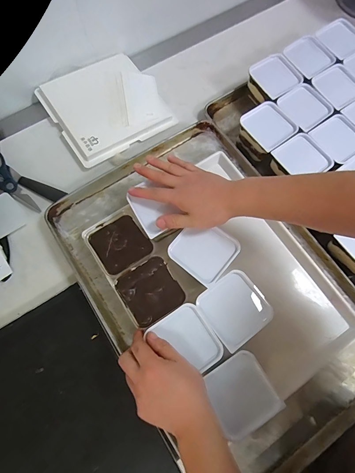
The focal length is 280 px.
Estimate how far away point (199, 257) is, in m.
0.456
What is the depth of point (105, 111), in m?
0.627
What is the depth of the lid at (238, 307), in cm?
43.2
